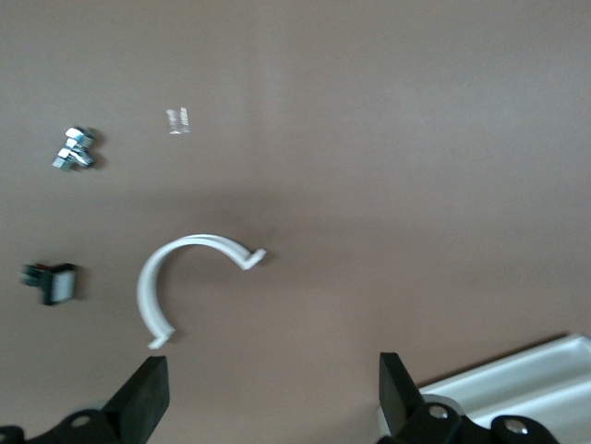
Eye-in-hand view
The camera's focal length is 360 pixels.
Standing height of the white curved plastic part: 2.0 cm
